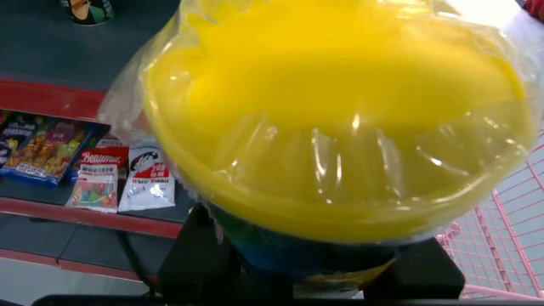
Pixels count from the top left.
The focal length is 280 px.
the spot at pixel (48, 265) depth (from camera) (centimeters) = 103.6
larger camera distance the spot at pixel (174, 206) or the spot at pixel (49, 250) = spot at pixel (49, 250)
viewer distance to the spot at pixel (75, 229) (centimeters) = 104.3
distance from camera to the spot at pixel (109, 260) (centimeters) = 99.3
